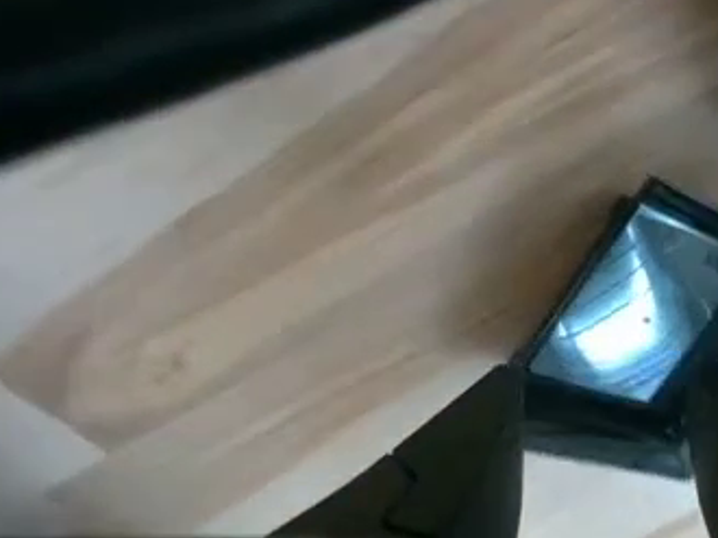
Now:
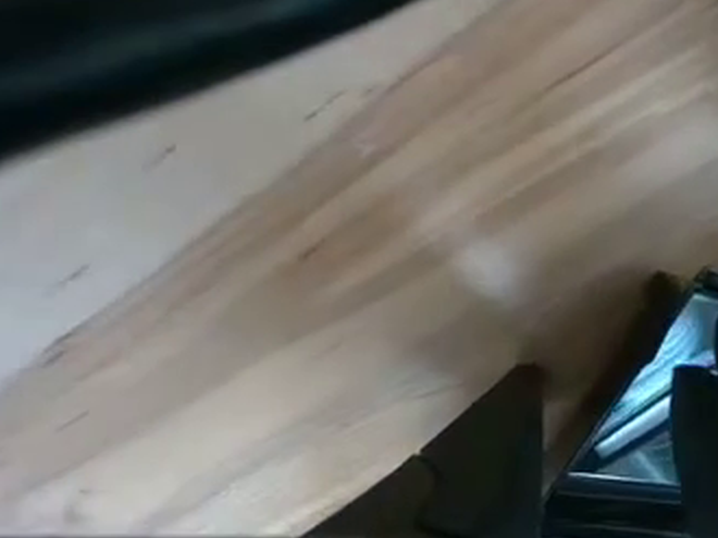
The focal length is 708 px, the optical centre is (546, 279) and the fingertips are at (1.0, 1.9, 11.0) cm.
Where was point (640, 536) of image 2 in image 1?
[612, 430]
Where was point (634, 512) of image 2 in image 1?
[602, 408]
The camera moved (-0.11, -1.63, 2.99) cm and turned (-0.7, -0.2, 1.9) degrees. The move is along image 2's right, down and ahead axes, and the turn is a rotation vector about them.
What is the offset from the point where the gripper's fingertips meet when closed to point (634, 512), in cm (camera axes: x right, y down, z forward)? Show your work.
Same point in image 1: (602, 408)
Lens distortion: small
Without the rotation = (602, 408) rotated by (0.7, 0.2, -1.9) degrees = (608, 397)
Disparity in y = 397 − 512 = -115 px
Pixels from centre = 397 − 279 = 118 px
Depth = (focal length × move down − pixels from centre × move ahead) ÷ disparity = (708 × (-1.63) − 118 × 2.99) ÷ (-115) = (-1154.04 − 352.82) ÷ (-115) = -1506.86 ÷ (-115) = 13.1 cm
Right of the camera = (x − centre x) × depth ÷ focal length = (634 − 546) × 13.1 ÷ 708 = 1.6 cm
Down from the camera = (y − centre y) × depth ÷ focal length = (512 − 279) × 13.1 ÷ 708 = 4.3 cm
Offset = (right, down, depth) − fingertips = (1.6, 4.3, 13.1) − (1.0, 1.9, 11.0) = (0.6, 2.4, 2.1) cm
Between the fingers? no
